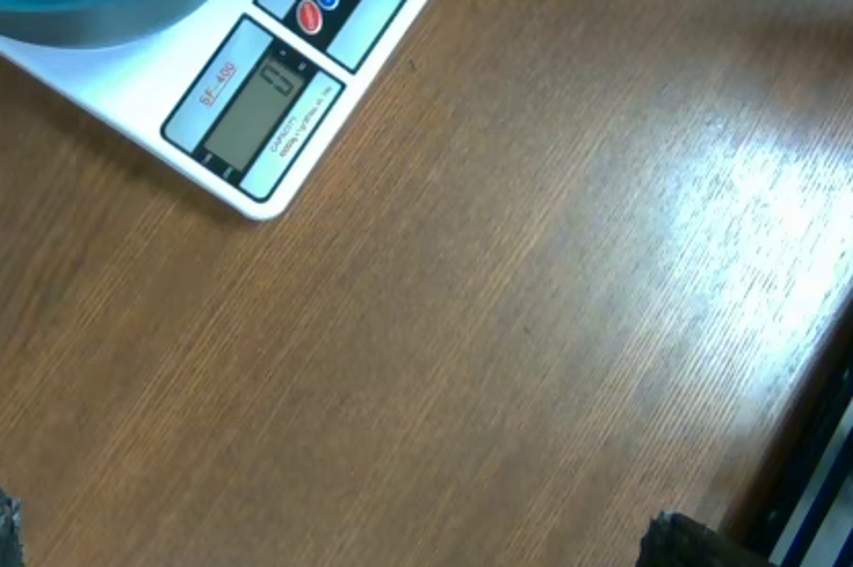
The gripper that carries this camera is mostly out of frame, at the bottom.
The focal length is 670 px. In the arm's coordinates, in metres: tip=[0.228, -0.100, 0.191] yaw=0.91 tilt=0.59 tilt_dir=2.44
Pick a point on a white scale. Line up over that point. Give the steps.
White scale: at (231, 91)
Going straight down, the gripper lands at: (324, 445)
Gap right in the picture ≈ -0.043 m
Gap up in the picture ≈ 0.155 m
Picture right, in the arm's axes = (cos(yaw), sin(yaw)) = (cos(0.91), sin(0.91)) = (0.614, 0.790)
Picture up, in the arm's axes = (-sin(yaw), cos(yaw)) = (-0.790, 0.614)
Move = gap right × picture right + gap up × picture up = -0.043 × (0.614, 0.790) + 0.155 × (-0.790, 0.614) = (-0.149, 0.061) m
Target = tip + move = (0.228, -0.100) + (-0.149, 0.061) = (0.079, -0.039) m
Distance to move = √((-0.149)² + 0.061²) = 0.161 m
Lined up before the move (within 0.02 m)? 0.161 ≥ 0.02, so no
